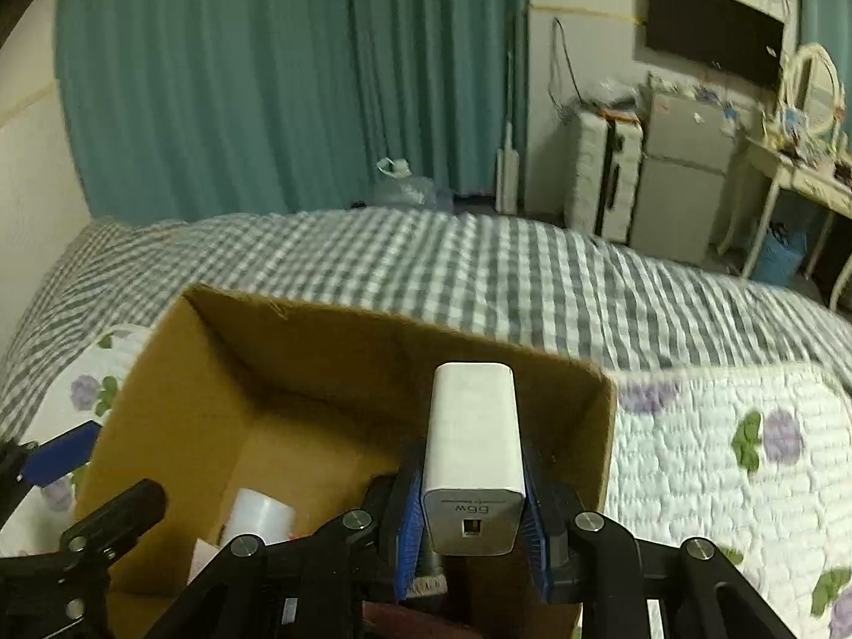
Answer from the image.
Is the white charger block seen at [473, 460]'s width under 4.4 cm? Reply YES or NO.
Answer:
YES
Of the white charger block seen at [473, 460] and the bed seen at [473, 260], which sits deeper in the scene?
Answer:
the bed
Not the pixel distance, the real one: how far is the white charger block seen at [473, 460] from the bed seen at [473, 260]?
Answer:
0.254 m
